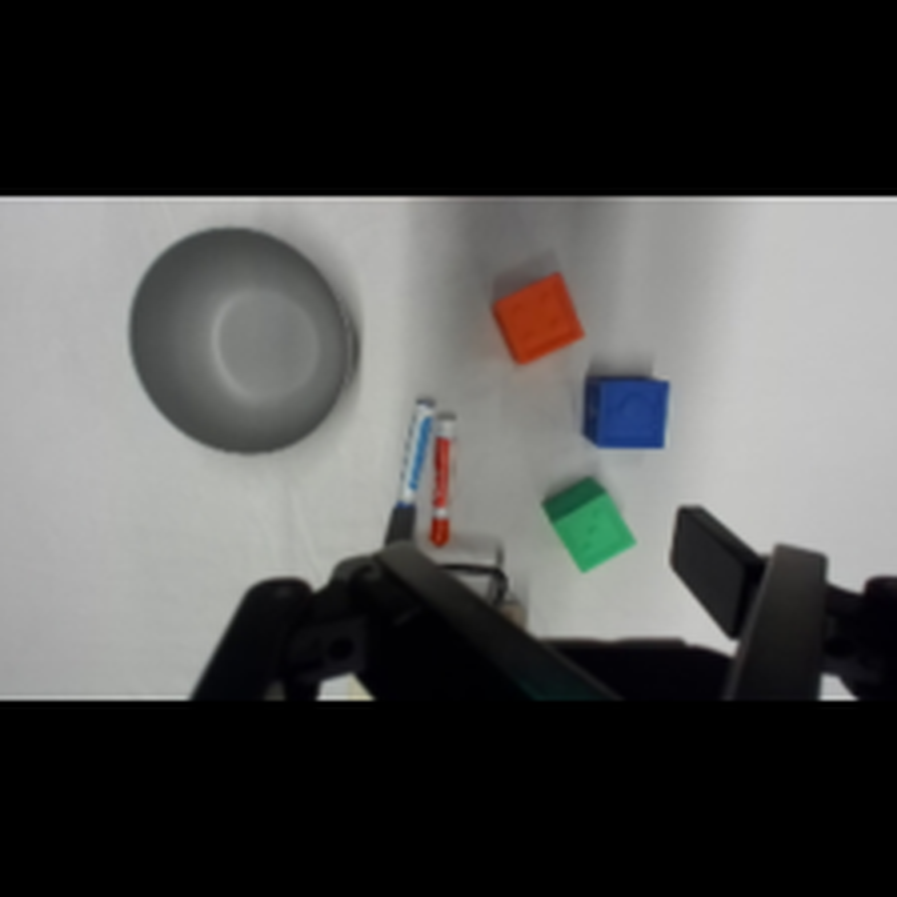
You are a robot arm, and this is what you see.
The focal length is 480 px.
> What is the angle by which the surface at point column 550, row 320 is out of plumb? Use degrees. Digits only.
84
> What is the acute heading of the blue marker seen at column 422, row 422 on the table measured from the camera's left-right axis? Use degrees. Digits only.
78
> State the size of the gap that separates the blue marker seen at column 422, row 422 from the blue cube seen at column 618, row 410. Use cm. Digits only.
13.0
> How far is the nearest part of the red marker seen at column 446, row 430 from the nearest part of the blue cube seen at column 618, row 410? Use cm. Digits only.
11.3
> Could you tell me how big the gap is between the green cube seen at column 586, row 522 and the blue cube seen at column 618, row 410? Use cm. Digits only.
3.7
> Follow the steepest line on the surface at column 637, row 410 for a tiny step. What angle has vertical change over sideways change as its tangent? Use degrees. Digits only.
1
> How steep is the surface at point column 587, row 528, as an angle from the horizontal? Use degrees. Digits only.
4
